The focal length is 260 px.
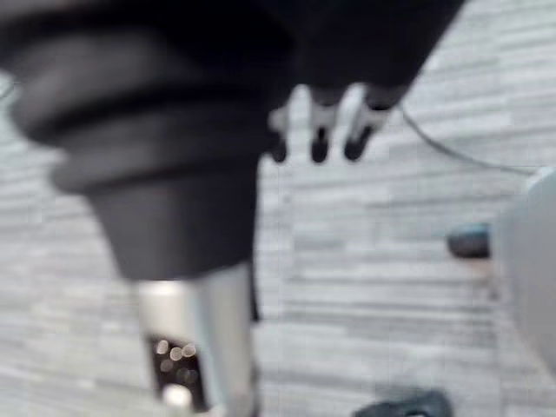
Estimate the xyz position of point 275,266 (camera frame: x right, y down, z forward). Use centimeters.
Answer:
(1.0, 10.6, 58.2)

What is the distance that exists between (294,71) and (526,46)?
77.3 cm

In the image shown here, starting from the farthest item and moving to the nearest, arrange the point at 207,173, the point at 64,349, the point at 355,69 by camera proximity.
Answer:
the point at 64,349
the point at 355,69
the point at 207,173

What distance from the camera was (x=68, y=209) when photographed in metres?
0.84

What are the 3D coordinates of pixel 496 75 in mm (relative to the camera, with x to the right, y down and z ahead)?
(459, -293, 528)

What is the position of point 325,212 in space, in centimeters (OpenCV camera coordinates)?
(11.9, -1.4, 57.4)

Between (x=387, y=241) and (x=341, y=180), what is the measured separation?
16.2 centimetres

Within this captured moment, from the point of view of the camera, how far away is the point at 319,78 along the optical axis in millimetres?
68

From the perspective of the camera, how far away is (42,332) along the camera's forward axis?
2.454ft

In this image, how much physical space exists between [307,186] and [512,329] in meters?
0.45

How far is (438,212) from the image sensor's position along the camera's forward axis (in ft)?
1.66

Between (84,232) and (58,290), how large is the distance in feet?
0.60

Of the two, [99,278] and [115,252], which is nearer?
[115,252]

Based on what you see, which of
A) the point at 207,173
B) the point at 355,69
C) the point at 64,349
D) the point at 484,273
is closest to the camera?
the point at 207,173

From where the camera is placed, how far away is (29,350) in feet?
2.45

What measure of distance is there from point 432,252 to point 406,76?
509mm

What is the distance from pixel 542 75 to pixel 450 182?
0.921 feet

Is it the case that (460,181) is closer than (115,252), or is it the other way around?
(115,252)

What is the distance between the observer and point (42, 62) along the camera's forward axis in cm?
3.7

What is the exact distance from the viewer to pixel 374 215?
540mm

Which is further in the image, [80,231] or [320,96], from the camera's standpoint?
[80,231]

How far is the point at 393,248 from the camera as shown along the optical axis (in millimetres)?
517

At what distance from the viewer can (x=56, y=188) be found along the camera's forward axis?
44 millimetres
